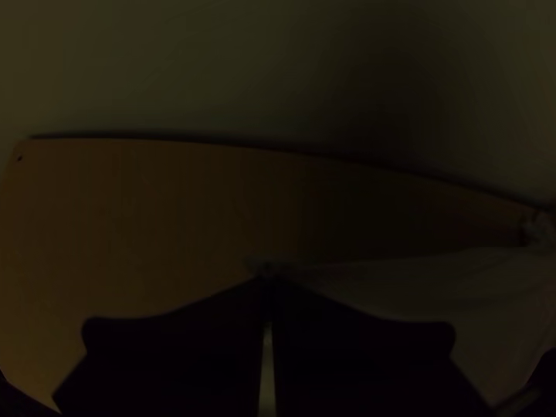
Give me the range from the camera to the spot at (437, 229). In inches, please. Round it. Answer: Roughly 10 in.
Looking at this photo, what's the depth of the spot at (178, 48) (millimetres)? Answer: Looks like 168 mm.
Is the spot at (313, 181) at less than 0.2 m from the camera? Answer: nope
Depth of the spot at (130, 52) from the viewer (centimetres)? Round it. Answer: 16 cm from the camera.
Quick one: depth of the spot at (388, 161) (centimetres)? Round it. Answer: Looks like 30 cm.
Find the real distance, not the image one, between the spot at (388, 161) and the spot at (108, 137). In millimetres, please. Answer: It's about 322 mm.
